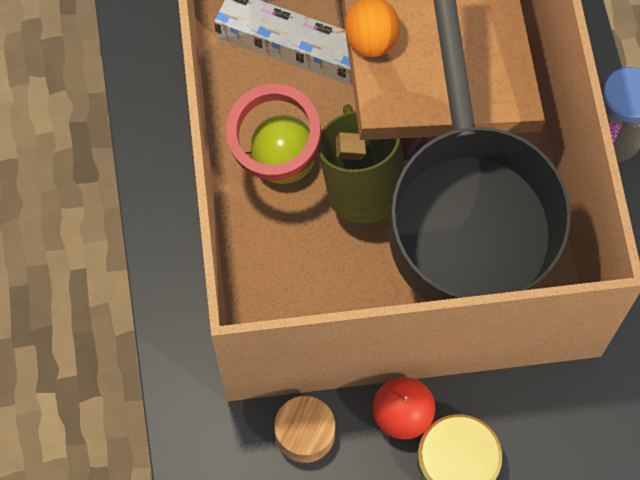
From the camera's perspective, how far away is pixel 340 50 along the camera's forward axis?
1.582m

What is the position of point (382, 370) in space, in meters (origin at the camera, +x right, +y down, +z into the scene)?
(0.064, 0.134, 1.434)

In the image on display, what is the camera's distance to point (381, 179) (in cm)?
143.4

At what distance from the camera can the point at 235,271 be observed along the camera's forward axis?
4.992ft

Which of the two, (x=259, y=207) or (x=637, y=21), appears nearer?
(x=259, y=207)

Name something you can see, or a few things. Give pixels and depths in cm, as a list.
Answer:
- block (350,146): 146.8 cm
- box (285,37): 158.9 cm

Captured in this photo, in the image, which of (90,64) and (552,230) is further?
(90,64)

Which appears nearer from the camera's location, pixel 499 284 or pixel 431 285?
pixel 431 285

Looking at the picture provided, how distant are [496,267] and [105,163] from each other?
1083mm

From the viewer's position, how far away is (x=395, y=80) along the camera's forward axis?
1.443 metres

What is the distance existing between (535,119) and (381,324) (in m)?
0.295

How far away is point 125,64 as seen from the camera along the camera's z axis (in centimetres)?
162.3

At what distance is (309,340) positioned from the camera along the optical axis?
131.3cm

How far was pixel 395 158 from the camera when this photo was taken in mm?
1433

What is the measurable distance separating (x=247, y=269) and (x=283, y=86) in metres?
0.213

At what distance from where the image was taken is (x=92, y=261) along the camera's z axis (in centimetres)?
226.9

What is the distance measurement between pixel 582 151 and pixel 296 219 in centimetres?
32.4

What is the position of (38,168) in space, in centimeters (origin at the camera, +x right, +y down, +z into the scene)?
(-47.1, -12.0, 233.3)
